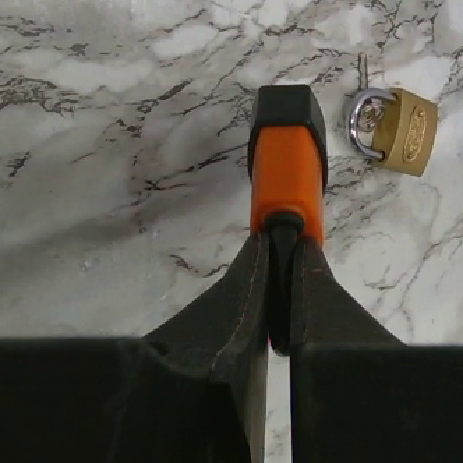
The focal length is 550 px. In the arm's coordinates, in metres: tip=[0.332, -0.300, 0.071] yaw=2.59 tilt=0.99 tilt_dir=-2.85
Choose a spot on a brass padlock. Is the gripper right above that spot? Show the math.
Brass padlock: at (406, 124)
Where the gripper would land: (177, 213)
Error right in the picture ≈ 0.111 m
Error up in the picture ≈ 0.024 m
Picture right, in the arm's axes = (cos(yaw), sin(yaw)) = (cos(2.59), sin(2.59)) = (-0.852, 0.524)
Picture up, in the arm's axes = (-sin(yaw), cos(yaw)) = (-0.524, -0.852)
Move = error right × picture right + error up × picture up = 0.111 × (-0.852, 0.524) + 0.024 × (-0.524, -0.852) = (-0.107, 0.038) m
Goal = tip + move = (0.332, -0.300) + (-0.107, 0.038) = (0.225, -0.262) m
Length of the move = √((-0.107)² + 0.038²) = 0.114 m
Lined up (within 0.02 m)? 0.114 ≥ 0.02, so no
